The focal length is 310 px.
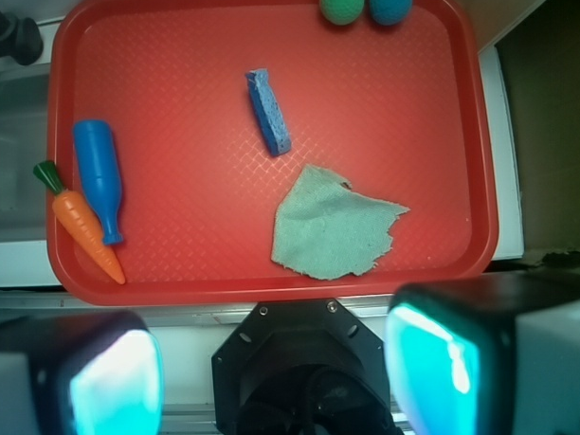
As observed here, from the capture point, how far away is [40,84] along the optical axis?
0.909 feet

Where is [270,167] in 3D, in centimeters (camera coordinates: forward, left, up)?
(28.6, 1.8, 4.6)

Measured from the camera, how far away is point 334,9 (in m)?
0.277

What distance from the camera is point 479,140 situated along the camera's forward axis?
29.2 cm

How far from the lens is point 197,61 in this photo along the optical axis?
11.31 inches

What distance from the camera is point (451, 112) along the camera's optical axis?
303 millimetres

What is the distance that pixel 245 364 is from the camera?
24.9 cm

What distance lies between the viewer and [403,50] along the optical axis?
0.304 metres

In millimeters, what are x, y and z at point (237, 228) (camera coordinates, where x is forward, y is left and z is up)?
(280, 47, -10)

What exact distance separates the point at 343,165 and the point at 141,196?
187mm

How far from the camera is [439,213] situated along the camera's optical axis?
0.295 meters

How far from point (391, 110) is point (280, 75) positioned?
111mm

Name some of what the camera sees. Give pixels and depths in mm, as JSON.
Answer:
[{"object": "red tray", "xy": [423, 111], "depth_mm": 301}, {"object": "toy carrot", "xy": [85, 231], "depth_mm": 252}]

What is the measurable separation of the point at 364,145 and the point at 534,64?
0.581ft

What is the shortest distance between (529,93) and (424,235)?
171mm
